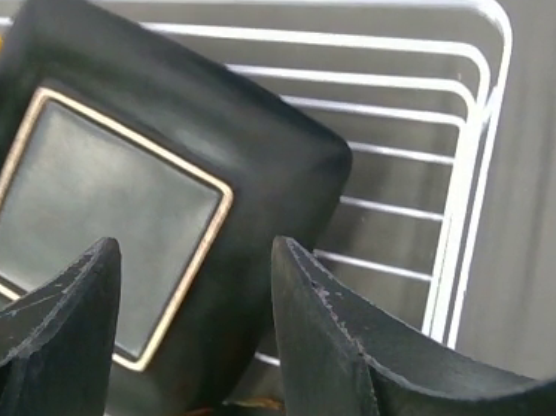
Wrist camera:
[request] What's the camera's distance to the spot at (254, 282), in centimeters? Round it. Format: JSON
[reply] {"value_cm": 28}
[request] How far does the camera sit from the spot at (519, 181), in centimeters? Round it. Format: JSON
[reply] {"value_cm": 31}
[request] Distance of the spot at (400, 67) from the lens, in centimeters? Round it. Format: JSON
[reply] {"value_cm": 34}
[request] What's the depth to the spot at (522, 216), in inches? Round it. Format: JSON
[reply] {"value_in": 12}
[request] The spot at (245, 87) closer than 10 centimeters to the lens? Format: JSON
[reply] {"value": false}
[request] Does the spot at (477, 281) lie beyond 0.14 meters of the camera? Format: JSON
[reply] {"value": true}
